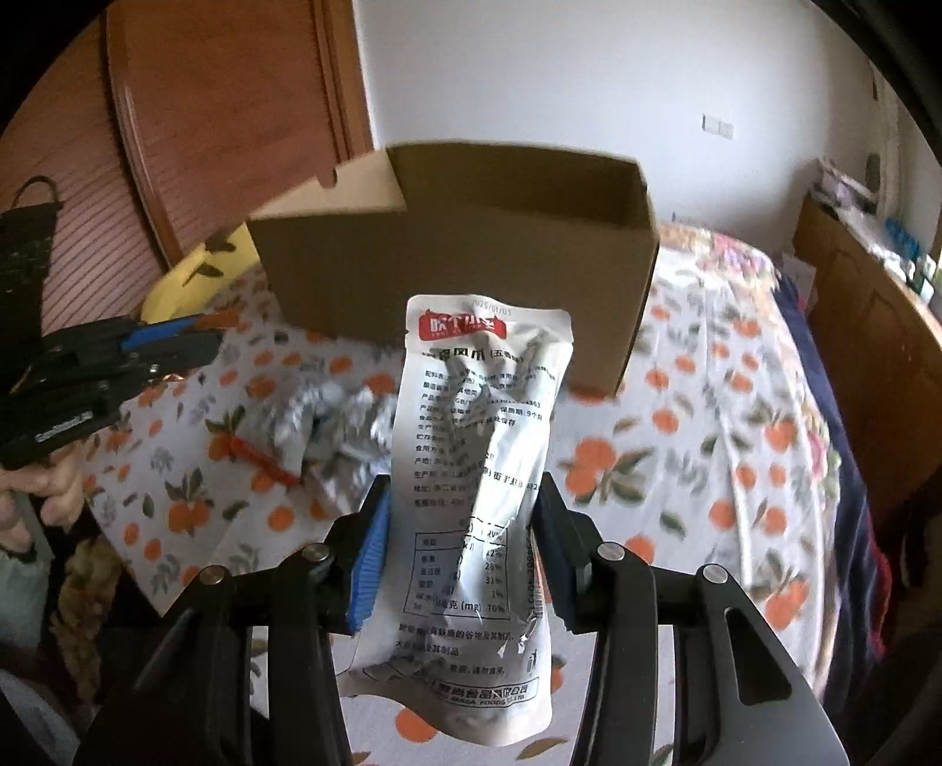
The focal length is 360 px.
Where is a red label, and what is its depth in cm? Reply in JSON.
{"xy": [433, 325], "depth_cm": 15.6}
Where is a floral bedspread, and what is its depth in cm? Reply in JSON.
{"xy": [711, 458], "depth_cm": 20.2}
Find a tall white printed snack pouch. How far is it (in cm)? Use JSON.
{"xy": [456, 634], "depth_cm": 7.7}
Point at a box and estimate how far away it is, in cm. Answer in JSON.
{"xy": [534, 227], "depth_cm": 17.4}
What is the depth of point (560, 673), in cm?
13.2
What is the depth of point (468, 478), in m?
0.10
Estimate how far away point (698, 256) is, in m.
0.91
